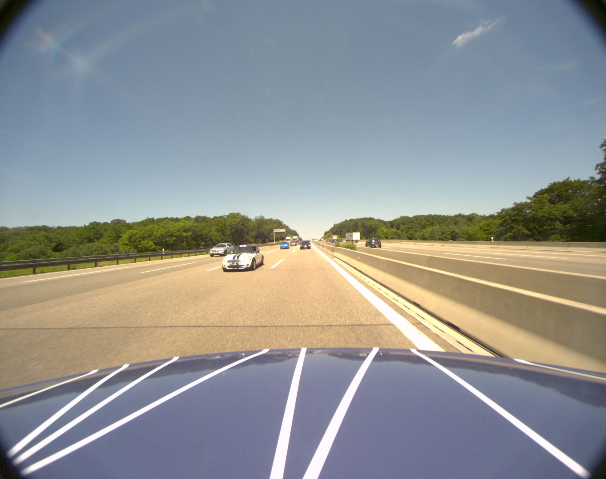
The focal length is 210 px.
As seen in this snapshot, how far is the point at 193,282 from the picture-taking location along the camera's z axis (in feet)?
30.0

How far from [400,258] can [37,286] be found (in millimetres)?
16181

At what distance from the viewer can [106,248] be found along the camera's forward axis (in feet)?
239

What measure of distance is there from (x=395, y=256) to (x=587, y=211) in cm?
5975

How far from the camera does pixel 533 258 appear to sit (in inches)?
542

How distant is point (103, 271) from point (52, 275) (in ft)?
7.60

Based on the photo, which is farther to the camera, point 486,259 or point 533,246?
point 533,246

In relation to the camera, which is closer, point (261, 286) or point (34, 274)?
point (261, 286)

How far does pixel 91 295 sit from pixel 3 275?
14.0 m

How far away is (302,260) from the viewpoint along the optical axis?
679 inches

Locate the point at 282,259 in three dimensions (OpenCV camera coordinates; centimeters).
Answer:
(-197, 155, 1942)

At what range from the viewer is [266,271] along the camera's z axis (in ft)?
38.5

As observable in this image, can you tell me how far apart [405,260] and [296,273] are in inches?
195

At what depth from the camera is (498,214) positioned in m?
52.1

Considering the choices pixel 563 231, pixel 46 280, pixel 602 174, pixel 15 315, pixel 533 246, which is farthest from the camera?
pixel 563 231

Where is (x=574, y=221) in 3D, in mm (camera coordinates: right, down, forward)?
(58563, -4431, 46056)

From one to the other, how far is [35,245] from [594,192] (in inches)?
5813

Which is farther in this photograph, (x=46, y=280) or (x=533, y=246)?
(x=533, y=246)

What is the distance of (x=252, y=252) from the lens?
43.0 feet

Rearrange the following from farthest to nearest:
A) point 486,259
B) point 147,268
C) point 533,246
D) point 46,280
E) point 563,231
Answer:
point 563,231
point 533,246
point 147,268
point 486,259
point 46,280

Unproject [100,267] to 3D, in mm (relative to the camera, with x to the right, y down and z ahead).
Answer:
(-16333, 2076, 17083)

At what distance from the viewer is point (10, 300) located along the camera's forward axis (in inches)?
275

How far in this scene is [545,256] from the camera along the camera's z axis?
1542 centimetres
